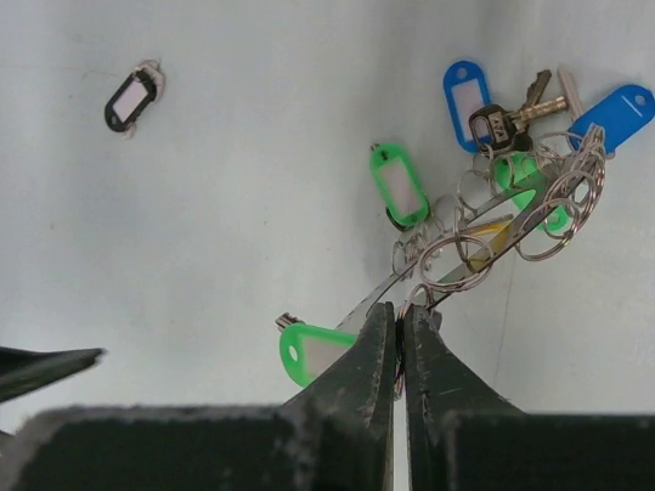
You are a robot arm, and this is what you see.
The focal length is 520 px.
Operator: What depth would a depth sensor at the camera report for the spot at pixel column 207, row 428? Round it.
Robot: 0.04 metres
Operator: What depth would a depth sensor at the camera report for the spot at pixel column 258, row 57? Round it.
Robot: 0.32 metres
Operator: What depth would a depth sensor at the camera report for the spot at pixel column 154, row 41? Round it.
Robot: 0.35 metres
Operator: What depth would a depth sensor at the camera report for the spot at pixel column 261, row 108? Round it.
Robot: 0.33 metres
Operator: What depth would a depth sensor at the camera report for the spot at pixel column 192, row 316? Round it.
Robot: 0.38 metres
